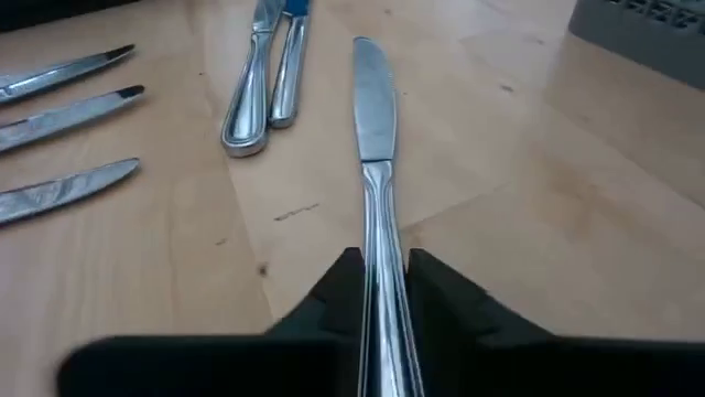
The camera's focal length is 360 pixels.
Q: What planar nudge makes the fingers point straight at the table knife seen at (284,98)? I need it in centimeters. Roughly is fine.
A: 5 left and 4 up
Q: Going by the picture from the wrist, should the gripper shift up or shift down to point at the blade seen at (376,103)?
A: up
